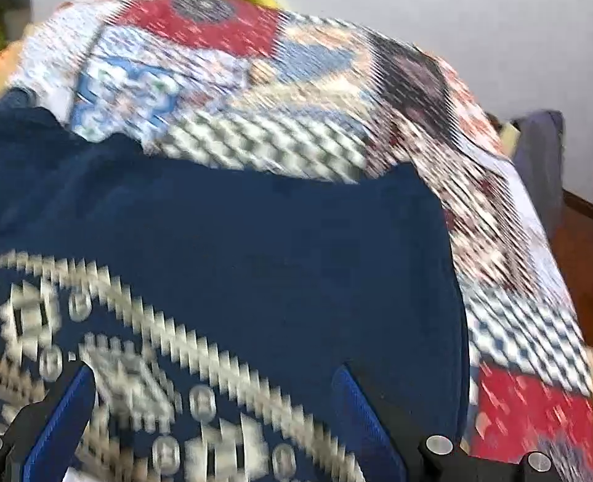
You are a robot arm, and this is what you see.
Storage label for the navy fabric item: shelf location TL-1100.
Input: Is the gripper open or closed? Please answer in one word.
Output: Open
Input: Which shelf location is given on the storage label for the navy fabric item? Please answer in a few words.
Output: Shelf location TL-1100
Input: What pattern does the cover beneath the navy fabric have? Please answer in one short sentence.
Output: It has a multicoloured patchwork pattern with varied printed sections.
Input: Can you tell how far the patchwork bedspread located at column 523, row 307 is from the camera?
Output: Estimated at 318 millimeters.
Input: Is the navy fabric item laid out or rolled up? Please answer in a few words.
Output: Laid out
